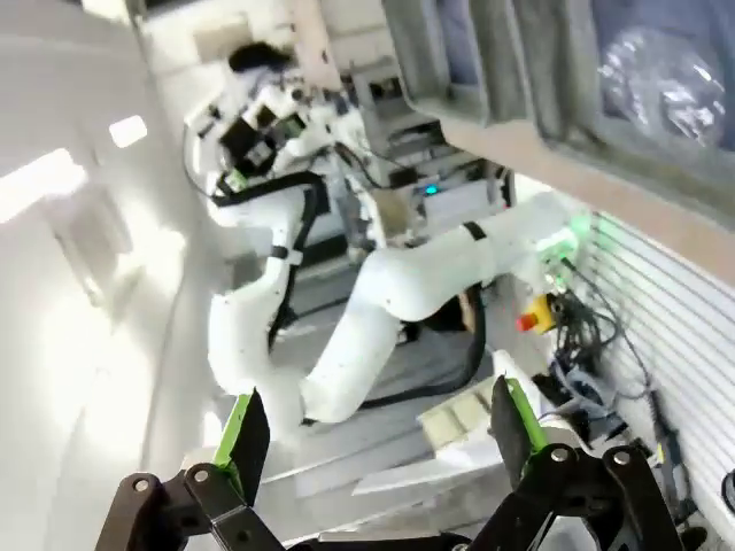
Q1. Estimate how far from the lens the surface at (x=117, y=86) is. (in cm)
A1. I'd say 336.8 cm.

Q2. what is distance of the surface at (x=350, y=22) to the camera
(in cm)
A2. The surface at (x=350, y=22) sits about 275.1 cm away.

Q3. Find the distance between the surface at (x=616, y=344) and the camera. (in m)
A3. I'd say 0.704 m.

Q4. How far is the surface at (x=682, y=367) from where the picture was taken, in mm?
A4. 524 mm, roughly.

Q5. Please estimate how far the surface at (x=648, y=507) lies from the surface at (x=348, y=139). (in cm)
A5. Around 214.5 cm.

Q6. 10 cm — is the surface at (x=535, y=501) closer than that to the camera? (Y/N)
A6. Y

